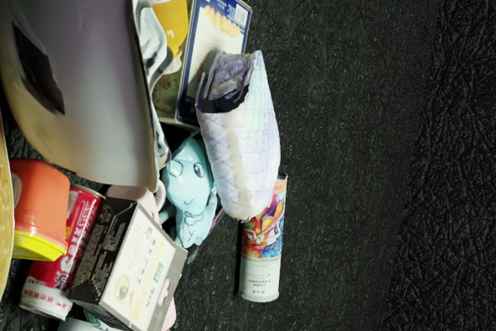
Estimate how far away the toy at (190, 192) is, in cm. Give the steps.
Edges: (180, 144), (202, 243)
True size across the line of sight ≈ 13.2 cm
Size in the image = √((202 - 180)² + (243 - 144)²) = 101 px
Focal length ≈ 770 px
Distance = focal length · true size / size in the image = 770 · 13.2 / 101 = 100.6 cm
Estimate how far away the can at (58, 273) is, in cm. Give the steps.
Edges: (78, 185), (41, 315)
True size across the line of sight ≈ 13.7 cm
Size in the image = √((78 - 41)² + (315 - 185)²) = 135 px
Distance = focal length · true size / size in the image = 770 · 13.7 / 135 = 78.1 cm
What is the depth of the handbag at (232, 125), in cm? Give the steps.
Edges: (222, 51), (257, 216)
True size across the line of sight ≈ 21.5 cm
Size in the image = √((257 - 222)² + (216 - 51)²) = 169 px
Distance = focal length · true size / size in the image = 770 · 21.5 / 169 = 98.0 cm
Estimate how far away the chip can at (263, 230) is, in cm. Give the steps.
Edges: (279, 174), (270, 301)
True size across the line of sight ≈ 21.5 cm
Size in the image = √((279 - 270)² + (301 - 174)²) = 127 px
Distance = focal length · true size / size in the image = 770 · 21.5 / 127 = 130.4 cm
